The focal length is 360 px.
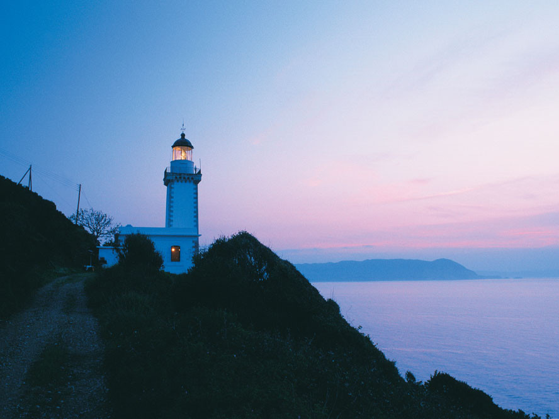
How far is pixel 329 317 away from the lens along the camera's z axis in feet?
36.8

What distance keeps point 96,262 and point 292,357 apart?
1152 inches

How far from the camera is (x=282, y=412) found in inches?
205

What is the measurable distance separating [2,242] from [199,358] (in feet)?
32.0

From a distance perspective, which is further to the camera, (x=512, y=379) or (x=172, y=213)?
(x=172, y=213)

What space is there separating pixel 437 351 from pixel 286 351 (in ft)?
83.6

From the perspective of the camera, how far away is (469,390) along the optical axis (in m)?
12.4

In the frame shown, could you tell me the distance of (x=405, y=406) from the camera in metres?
6.85

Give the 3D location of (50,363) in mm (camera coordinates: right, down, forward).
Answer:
(-4783, 3218, 7460)

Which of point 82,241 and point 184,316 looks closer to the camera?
point 184,316

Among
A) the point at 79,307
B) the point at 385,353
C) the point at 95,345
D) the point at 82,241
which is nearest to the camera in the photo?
the point at 95,345

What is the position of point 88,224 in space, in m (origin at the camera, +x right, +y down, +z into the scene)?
(-25.34, 2.07, 47.41)

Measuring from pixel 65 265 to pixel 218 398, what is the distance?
2847 cm

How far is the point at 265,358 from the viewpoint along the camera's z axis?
723 cm

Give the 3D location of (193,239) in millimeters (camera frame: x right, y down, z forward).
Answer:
(-7037, 2456, 29352)

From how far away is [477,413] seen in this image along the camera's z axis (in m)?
11.6

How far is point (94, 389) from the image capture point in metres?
6.52

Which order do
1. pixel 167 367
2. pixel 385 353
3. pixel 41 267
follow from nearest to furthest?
1. pixel 167 367
2. pixel 41 267
3. pixel 385 353

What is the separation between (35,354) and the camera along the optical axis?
818 centimetres

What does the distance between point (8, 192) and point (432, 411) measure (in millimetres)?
31309

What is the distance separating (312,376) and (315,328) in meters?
3.96

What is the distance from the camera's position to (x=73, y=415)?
5608mm

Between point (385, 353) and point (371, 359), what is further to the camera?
point (385, 353)
